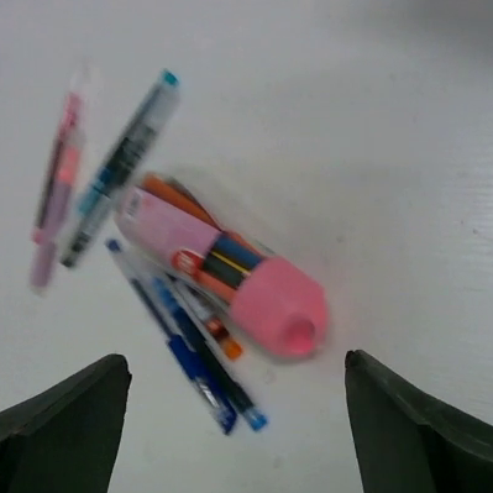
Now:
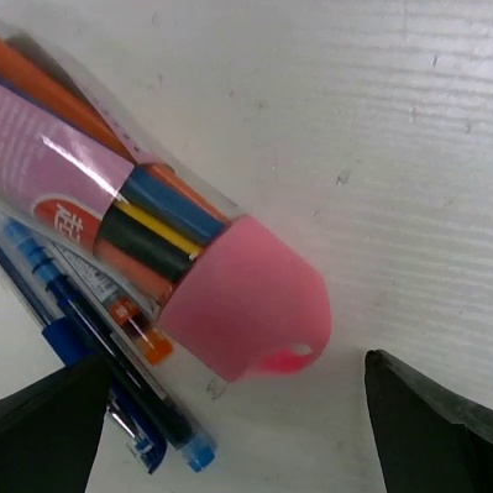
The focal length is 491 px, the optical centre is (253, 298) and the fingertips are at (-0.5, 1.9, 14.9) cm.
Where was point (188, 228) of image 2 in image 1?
[244, 261]
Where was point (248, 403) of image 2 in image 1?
[289, 384]
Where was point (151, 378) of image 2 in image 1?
[228, 369]
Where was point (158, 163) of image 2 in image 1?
[232, 232]
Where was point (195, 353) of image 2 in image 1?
[247, 334]
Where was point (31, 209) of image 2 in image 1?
[169, 258]
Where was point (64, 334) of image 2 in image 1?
[180, 343]
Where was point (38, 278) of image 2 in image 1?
[167, 311]
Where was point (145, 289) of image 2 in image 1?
[222, 297]
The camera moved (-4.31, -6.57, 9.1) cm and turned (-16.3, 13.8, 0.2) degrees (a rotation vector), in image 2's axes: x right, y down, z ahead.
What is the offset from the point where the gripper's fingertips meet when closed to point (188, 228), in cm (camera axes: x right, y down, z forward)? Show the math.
Same point in image 1: (244, 261)
Lens distortion: small
With the camera's turn undone = (244, 261) rotated by (16.3, -13.8, -0.2) degrees = (117, 109)
Shift in y = 109 - 228 = -119 px
Pixels from centre = 109 - 298 = -189 px
Depth = (focal length * move down - pixels from centre * move ahead) / shift = (491 * (-6.57) - (-189) * 9.1) / (-119) = (-3225.87 - (-1719.9)) / (-119) = -1505.97 / (-119) = 12.7 cm
Right of the camera = (x - centre x) * depth / focal length = (188 - 253) * 12.7 / 491 = -1.7 cm
Down from the camera = (y - centre y) * depth / focal length = (228 - 298) * 12.7 / 491 = -1.8 cm
From the fingertips = (right, down, depth) - fingertips = (-1.7, -1.8, 12.7) - (-0.5, 1.9, 14.9) = (-1.2, -3.7, -2.2) cm
If I closed now, would that point be between the fingertips? no
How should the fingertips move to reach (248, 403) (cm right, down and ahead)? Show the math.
Same point in image 1: (289, 384)
Lens distortion: small
With the camera's turn undone = (289, 384) rotated by (16.3, -13.8, -0.2) degrees = (169, 243)
Shift in y = 243 - 403 = -160 px
Pixels from centre = 243 - 298 = -55 px
Depth = (focal length * move down - pixels from centre * move ahead) / shift = (491 * (-6.57) - (-55) * 9.1) / (-160) = (-3225.87 - (-500.5)) / (-160) = -2725.37 / (-160) = 17.0 cm
Right of the camera = (x - centre x) * depth / focal length = (248 - 253) * 17.0 / 491 = -0.2 cm
Down from the camera = (y - centre y) * depth / focal length = (403 - 298) * 17.0 / 491 = 3.6 cm
From the fingertips = (right, down, depth) - fingertips = (-0.2, 3.6, 17.0) - (-0.5, 1.9, 14.9) = (0.3, 1.7, 2.1) cm
If I closed now, would that point be between the fingertips? no
